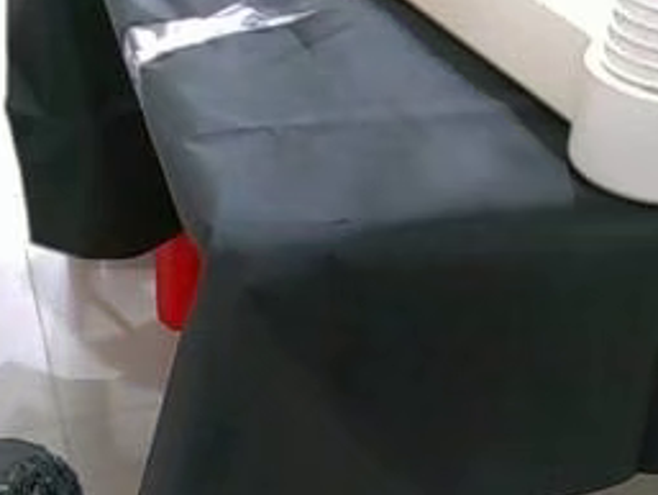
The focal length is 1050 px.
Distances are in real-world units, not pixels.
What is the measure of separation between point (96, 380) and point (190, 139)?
1028 mm

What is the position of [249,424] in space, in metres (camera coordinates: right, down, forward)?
(-0.023, 0.052, 0.304)

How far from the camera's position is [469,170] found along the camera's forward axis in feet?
1.124

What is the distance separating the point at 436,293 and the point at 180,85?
0.141 metres

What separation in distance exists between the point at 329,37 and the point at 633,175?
0.147 meters

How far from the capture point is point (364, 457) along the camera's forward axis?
1.047ft

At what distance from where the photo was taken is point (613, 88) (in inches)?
12.84

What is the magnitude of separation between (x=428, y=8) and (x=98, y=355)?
1.022 meters

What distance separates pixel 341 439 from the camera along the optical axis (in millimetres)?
314

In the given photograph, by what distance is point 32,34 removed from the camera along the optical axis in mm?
1096

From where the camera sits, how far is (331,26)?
1.422ft

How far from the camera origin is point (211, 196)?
0.333m

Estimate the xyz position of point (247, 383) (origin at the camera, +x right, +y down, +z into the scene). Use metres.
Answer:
(-0.024, 0.040, 0.300)

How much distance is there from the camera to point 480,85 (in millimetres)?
393

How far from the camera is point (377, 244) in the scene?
0.305 metres

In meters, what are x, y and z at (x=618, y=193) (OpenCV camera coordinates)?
(0.092, -0.016, 0.333)

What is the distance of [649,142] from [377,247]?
9.1 cm

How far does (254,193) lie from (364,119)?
6.1 centimetres
